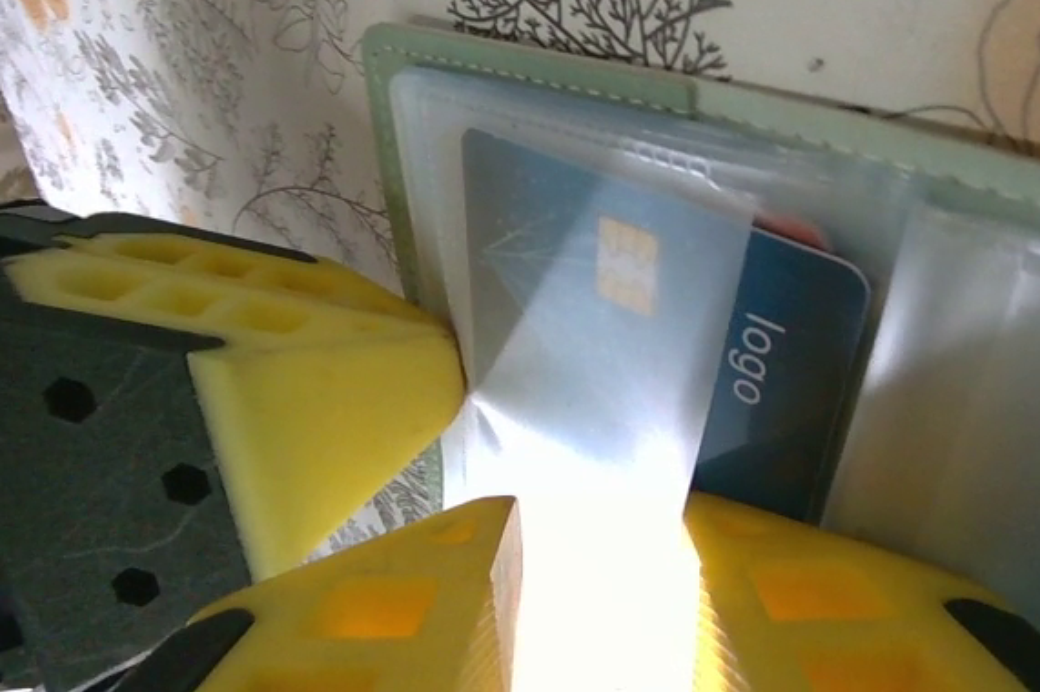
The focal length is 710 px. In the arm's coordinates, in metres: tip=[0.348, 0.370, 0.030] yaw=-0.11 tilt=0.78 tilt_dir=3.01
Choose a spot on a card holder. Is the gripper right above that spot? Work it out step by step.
Card holder: pixel (997, 428)
Spot straight below the gripper: (643, 490)
Offset right in the image ≈ 0.039 m
Offset up in the image ≈ 0.029 m
Image right, in the arm's axes = (cos(yaw), sin(yaw)) = (cos(-0.11), sin(-0.11)) = (0.994, -0.110)
Image up, in the arm's axes = (-sin(yaw), cos(yaw)) = (0.110, 0.994)
Move = offset right × image right + offset up × image up = 0.039 × (0.994, -0.110) + 0.029 × (0.110, 0.994) = (0.042, 0.025) m
New position = tip + move = (0.348, 0.370) + (0.042, 0.025) = (0.390, 0.395) m
Distance to move = √(0.042² + 0.025²) = 0.049 m
Lined up (within 0.02 m)? 0.049 ≥ 0.02, so no
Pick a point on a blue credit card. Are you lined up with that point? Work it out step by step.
Blue credit card: pixel (798, 312)
Spot straight below the gripper: (643, 490)
Offset right in the image ≈ 0.019 m
Offset up in the image ≈ 0.035 m
Image right, in the arm's axes = (cos(yaw), sin(yaw)) = (cos(-0.11), sin(-0.11)) = (0.994, -0.110)
Image up, in the arm's axes = (-sin(yaw), cos(yaw)) = (0.110, 0.994)
Move = offset right × image right + offset up × image up = 0.019 × (0.994, -0.110) + 0.035 × (0.110, 0.994) = (0.023, 0.033) m
New position = tip + move = (0.348, 0.370) + (0.023, 0.033) = (0.371, 0.403) m
Distance to move = √(0.023² + 0.033²) = 0.040 m
Lined up (within 0.02 m)? 0.040 ≥ 0.02, so no
